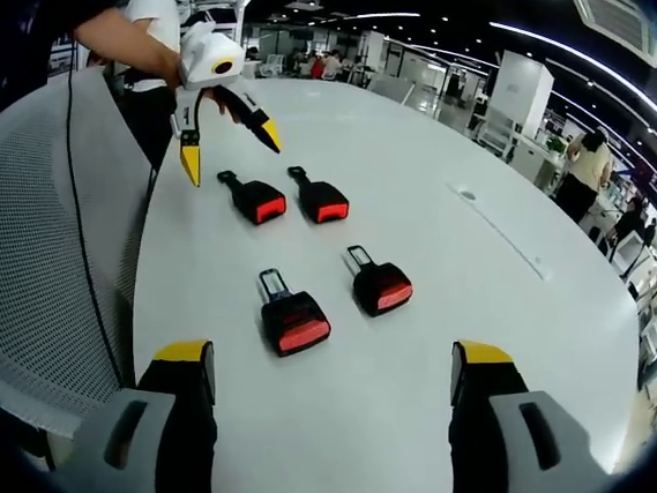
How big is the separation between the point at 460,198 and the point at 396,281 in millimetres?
358

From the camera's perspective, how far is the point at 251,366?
18.0 centimetres

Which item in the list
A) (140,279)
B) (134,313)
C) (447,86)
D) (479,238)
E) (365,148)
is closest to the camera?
(134,313)

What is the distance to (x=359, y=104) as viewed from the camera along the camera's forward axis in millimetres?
990

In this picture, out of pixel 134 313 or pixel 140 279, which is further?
pixel 140 279

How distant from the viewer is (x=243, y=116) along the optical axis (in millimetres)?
280

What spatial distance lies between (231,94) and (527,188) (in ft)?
3.366

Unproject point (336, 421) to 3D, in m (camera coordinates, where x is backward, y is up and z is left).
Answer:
(-0.157, -0.138, -0.007)

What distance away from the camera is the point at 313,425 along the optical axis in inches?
6.00

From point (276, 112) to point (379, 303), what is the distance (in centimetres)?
74.7

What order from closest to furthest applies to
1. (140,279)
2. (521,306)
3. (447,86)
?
(140,279), (521,306), (447,86)

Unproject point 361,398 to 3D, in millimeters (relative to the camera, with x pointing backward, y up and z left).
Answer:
(-174, -127, -28)

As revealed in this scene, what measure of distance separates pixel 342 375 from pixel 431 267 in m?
0.189

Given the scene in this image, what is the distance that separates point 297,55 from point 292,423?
21.949 ft

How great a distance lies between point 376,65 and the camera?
17.369 ft

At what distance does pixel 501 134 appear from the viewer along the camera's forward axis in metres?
2.766

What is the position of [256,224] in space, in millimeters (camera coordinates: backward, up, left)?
(-311, 29, 94)

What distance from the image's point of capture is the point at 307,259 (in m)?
0.282

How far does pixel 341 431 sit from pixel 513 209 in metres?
0.656

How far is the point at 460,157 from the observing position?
72.1 centimetres

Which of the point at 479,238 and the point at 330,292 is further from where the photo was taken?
the point at 479,238

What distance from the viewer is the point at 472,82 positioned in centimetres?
412.2
